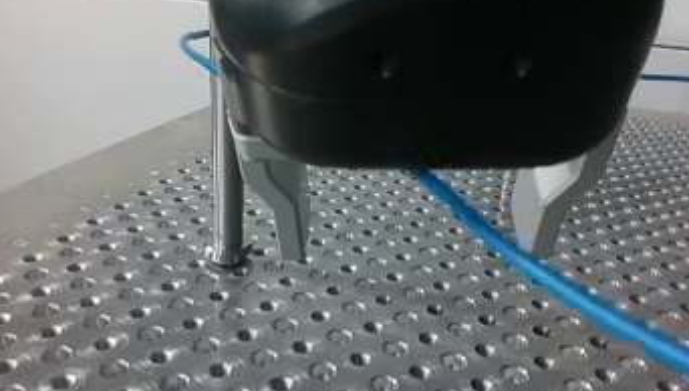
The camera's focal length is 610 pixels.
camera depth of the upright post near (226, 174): 24 centimeters
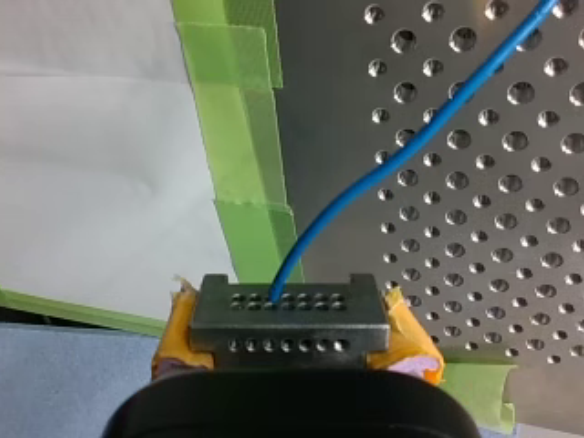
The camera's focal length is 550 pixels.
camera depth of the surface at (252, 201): 28 centimeters
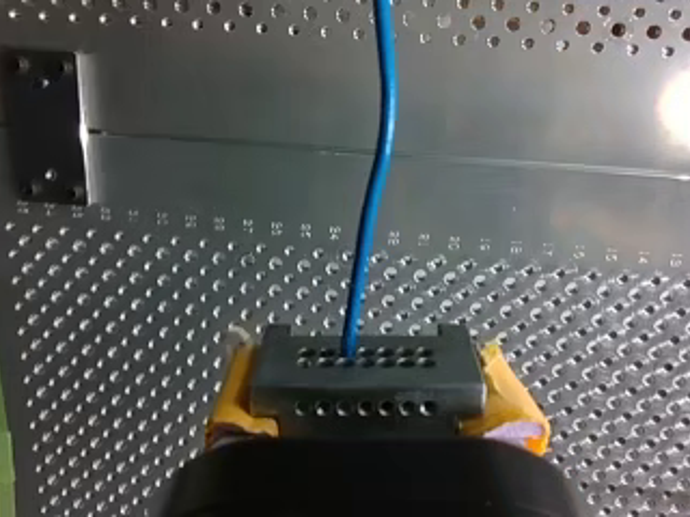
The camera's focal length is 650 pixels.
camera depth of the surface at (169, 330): 47 centimeters
